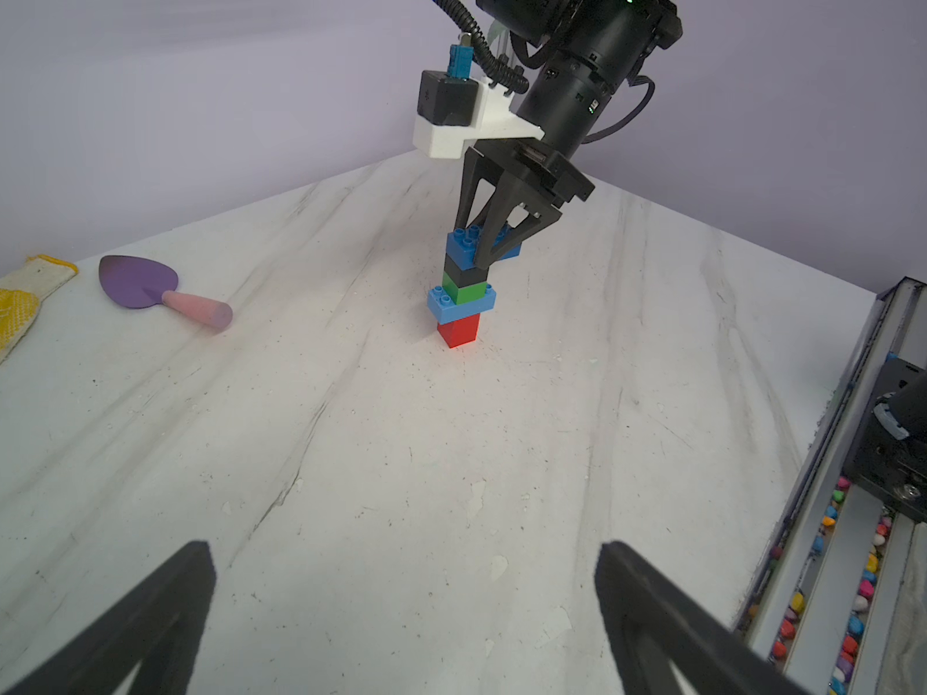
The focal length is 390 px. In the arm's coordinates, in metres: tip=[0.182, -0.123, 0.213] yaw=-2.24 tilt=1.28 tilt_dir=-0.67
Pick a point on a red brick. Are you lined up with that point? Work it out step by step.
Red brick: at (460, 331)
Going straight down, the gripper lands at: (406, 690)
Error right in the image ≈ 0.054 m
Error up in the image ≈ 0.276 m
Image right, in the arm's axes = (cos(yaw), sin(yaw)) = (cos(-2.24), sin(-2.24)) = (-0.620, -0.784)
Image up, in the arm's axes = (-sin(yaw), cos(yaw)) = (0.784, -0.620)
Move = error right × image right + error up × image up = 0.054 × (-0.620, -0.784) + 0.276 × (0.784, -0.620) = (0.183, -0.213) m
New position = tip + move = (0.182, -0.123) + (0.183, -0.213) = (0.365, -0.336) m
Distance to move = √(0.183² + (-0.213)²) = 0.281 m
Lined up (within 0.02 m)? 0.281 ≥ 0.02, so no
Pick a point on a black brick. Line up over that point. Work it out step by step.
Black brick: at (460, 274)
Going straight down, the gripper lands at: (406, 690)
Error right in the image ≈ 0.046 m
Error up in the image ≈ 0.267 m
Image right, in the arm's axes = (cos(yaw), sin(yaw)) = (cos(-2.24), sin(-2.24)) = (-0.620, -0.784)
Image up, in the arm's axes = (-sin(yaw), cos(yaw)) = (0.784, -0.620)
Move = error right × image right + error up × image up = 0.046 × (-0.620, -0.784) + 0.267 × (0.784, -0.620) = (0.181, -0.202) m
New position = tip + move = (0.182, -0.123) + (0.181, -0.202) = (0.363, -0.325) m
Distance to move = √(0.181² + (-0.202)²) = 0.271 m
Lined up before moving (within 0.02 m)? 0.271 ≥ 0.02, so no
